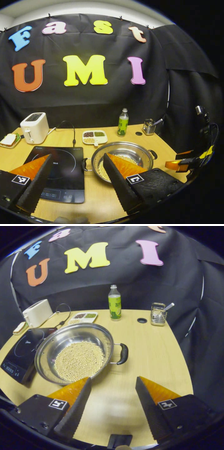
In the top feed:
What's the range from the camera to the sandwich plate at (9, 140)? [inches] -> Approximately 12.4 in
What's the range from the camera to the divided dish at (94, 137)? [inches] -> Approximately 23.0 in
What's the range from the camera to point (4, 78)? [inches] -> Approximately 15.7 in
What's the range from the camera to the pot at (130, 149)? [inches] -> Approximately 17.8 in
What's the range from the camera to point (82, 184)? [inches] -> Approximately 9.2 in
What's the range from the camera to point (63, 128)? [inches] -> Approximately 27.6 in
